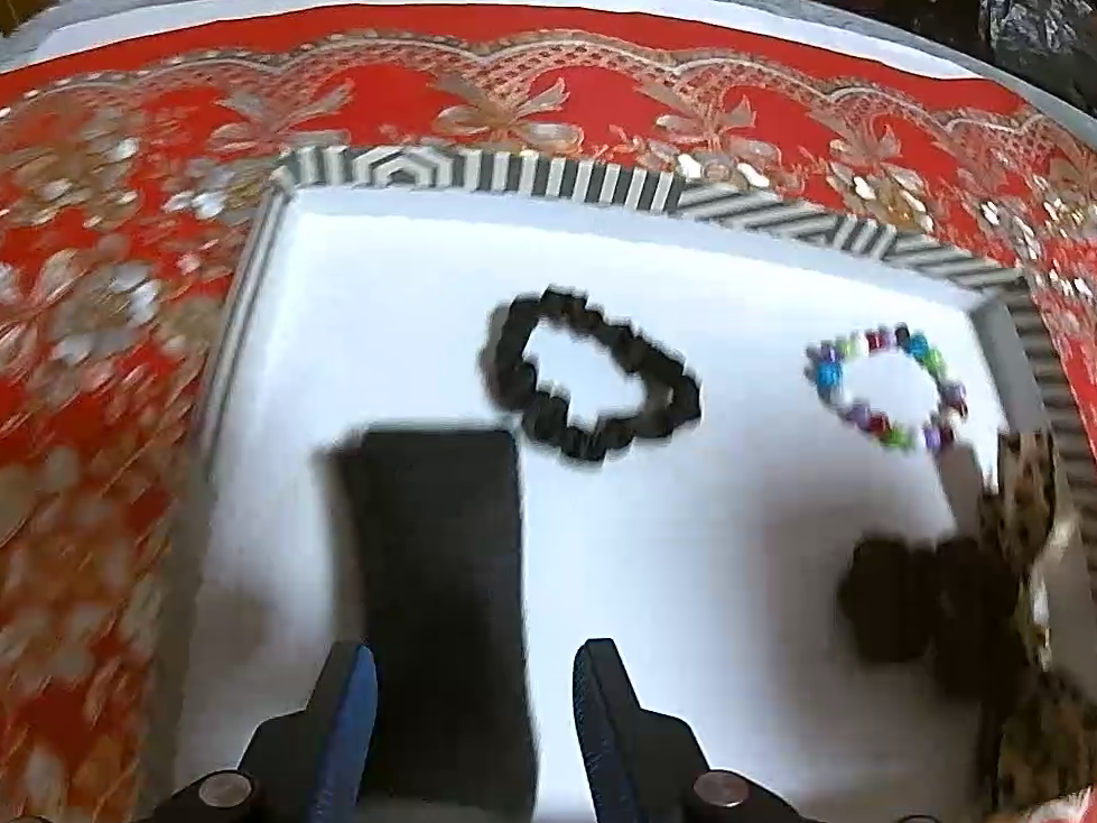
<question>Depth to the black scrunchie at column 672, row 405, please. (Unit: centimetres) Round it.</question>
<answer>22 centimetres</answer>
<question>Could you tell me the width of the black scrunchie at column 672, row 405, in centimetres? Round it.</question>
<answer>7 centimetres</answer>
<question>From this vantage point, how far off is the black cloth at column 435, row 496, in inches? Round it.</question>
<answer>7 inches</answer>
